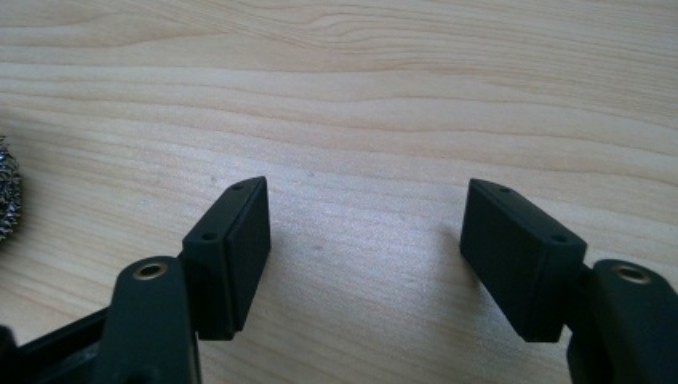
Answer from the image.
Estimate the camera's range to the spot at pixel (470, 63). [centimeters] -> 14.6 centimeters
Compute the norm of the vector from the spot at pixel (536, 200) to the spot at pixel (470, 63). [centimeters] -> 6.6 centimeters
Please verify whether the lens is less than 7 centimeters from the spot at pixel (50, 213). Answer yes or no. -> no
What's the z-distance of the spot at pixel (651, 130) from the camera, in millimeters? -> 129 millimeters
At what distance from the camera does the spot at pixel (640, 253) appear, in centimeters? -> 10.5 centimeters
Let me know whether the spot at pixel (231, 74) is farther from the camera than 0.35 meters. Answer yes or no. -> no
